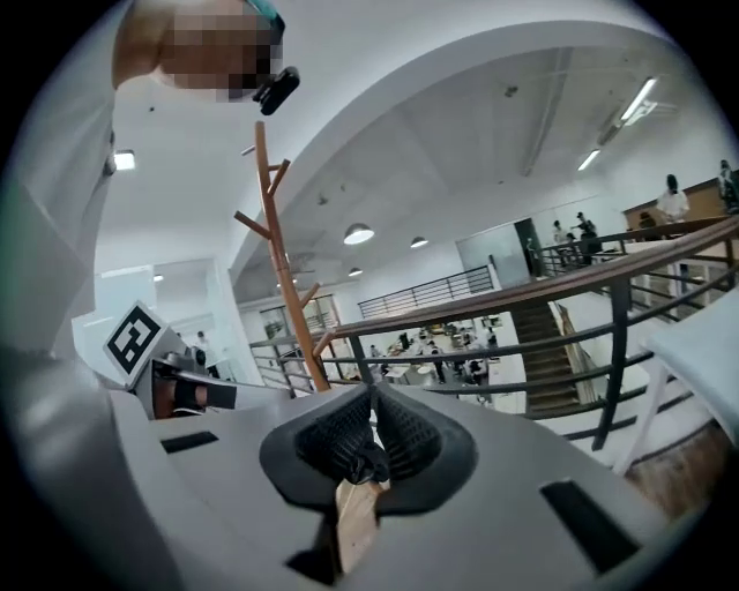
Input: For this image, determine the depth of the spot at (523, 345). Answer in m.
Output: About 0.597 m.
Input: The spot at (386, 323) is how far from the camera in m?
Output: About 0.937 m.
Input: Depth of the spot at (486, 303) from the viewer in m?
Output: About 0.652 m.
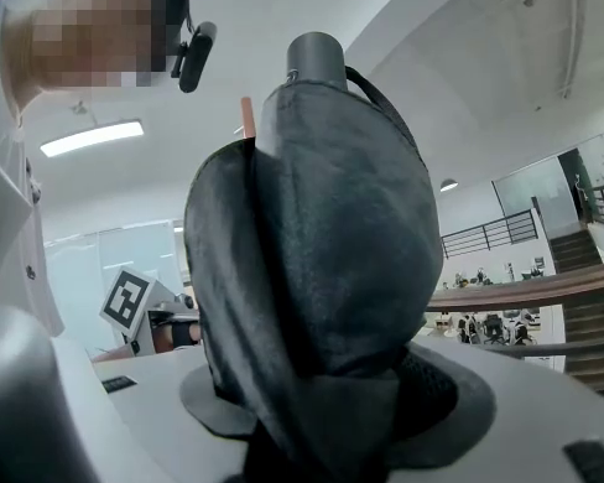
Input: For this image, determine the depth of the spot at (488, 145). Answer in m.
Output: About 2.894 m.
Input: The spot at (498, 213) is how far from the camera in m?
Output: About 3.367 m.
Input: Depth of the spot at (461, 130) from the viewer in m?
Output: About 2.973 m.
